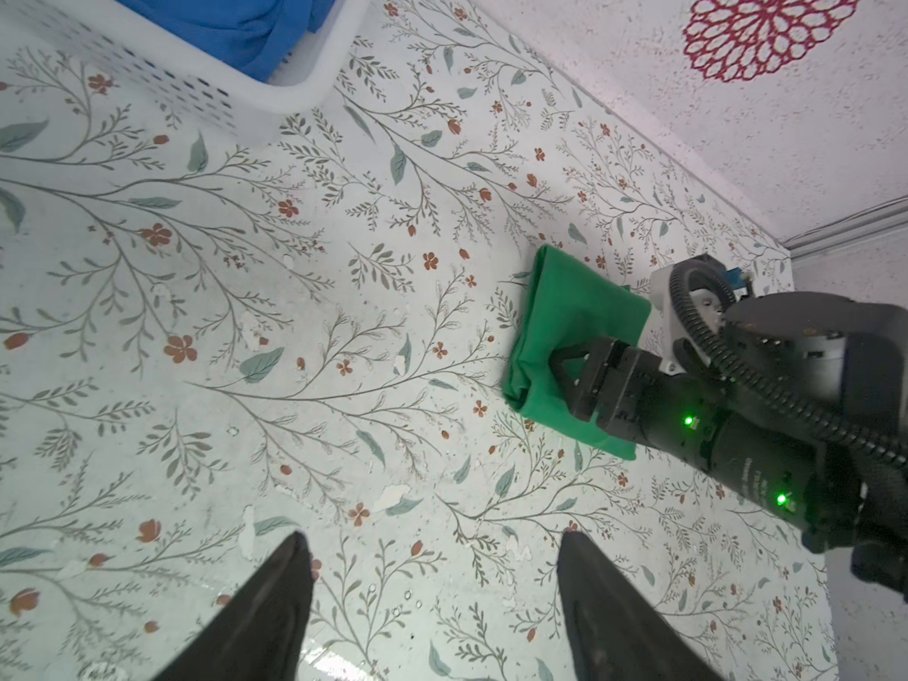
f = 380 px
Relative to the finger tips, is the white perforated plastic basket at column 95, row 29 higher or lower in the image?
In the image, the white perforated plastic basket at column 95, row 29 appears higher than the finger tips.
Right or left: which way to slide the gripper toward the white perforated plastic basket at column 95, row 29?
Going by the photo, left.
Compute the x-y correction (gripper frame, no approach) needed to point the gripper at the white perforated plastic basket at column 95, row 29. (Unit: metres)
Move 0.160 metres to the left and 0.129 metres up.
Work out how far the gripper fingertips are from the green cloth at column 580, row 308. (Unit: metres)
I estimate 0.329 metres.
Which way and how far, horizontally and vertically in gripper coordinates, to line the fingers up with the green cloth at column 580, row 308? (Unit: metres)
The in-plane displacement from the gripper axis to the green cloth at column 580, row 308 amounts to 0.143 metres to the right and 0.059 metres down.
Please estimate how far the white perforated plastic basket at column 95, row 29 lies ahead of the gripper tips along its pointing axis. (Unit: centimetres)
About 16.1 centimetres, forward only.
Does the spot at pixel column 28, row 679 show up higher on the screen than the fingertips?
No.
